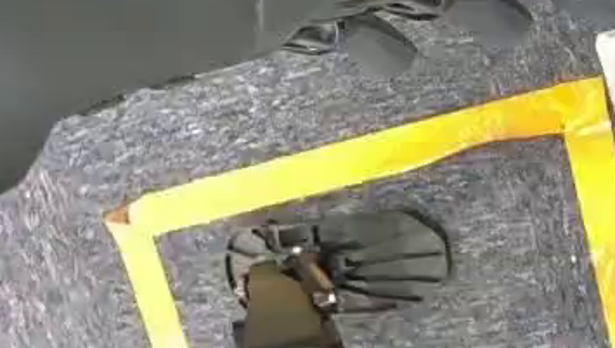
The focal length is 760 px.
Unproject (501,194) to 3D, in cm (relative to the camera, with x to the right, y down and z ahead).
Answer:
(18.9, 2.0, 71.7)

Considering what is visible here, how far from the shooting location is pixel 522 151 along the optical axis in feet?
2.304

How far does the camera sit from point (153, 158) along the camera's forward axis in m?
0.869

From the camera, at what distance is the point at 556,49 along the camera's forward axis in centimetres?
67.3

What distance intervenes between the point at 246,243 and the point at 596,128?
382 mm

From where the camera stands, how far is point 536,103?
0.689m

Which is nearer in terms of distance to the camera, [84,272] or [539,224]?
[539,224]

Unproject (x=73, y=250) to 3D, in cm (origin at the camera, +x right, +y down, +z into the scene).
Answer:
(-26.0, 8.9, 93.6)

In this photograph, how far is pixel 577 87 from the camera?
671 millimetres

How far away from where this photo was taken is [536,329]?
726mm

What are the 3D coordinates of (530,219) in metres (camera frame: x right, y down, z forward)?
(0.217, 0.044, 0.710)

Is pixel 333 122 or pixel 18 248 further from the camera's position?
pixel 18 248

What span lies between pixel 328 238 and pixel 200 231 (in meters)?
0.156

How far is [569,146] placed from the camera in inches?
26.88

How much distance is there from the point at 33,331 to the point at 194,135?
339 millimetres

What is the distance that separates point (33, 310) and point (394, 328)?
0.451 m

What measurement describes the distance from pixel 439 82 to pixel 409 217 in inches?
5.39

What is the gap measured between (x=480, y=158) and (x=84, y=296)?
1.649 feet

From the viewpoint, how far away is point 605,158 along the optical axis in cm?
67.1

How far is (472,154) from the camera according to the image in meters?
0.722
